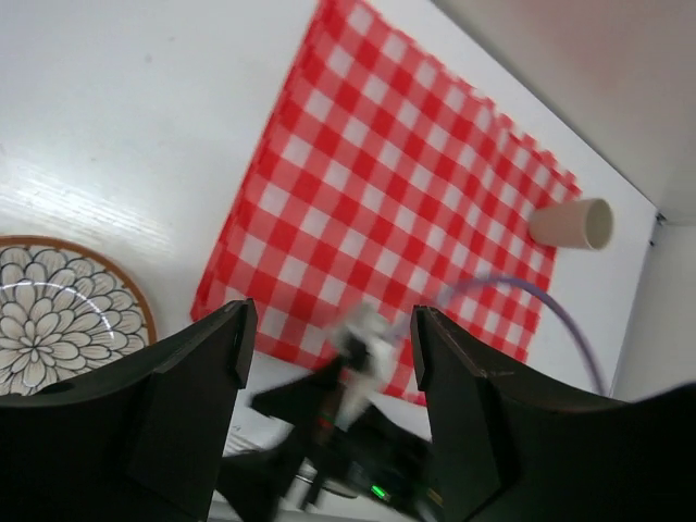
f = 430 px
The spot at (614, 284) appears at a camera distance of 83 centimetres.
Between the spot at (252, 77) and the spot at (623, 211), the one more in the foreground is the spot at (252, 77).
Comparing how far the spot at (427, 313) and the spot at (150, 134) are from the camera, the farther is the spot at (150, 134).
From the spot at (614, 284) to the spot at (150, 134) it is 84 centimetres.
